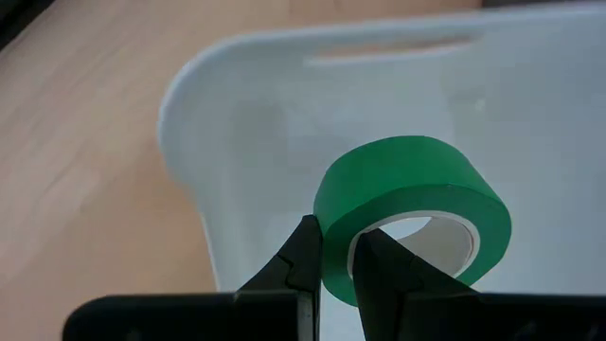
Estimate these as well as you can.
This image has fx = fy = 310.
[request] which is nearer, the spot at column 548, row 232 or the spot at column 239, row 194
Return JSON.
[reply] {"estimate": "spot at column 239, row 194"}
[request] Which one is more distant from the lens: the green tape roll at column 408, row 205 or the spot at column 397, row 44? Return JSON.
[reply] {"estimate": "spot at column 397, row 44"}
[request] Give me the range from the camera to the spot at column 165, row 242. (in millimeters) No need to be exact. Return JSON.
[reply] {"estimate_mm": 148}
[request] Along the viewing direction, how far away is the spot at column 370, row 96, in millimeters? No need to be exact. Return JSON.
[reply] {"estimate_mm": 150}
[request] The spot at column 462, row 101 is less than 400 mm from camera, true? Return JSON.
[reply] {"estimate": true}
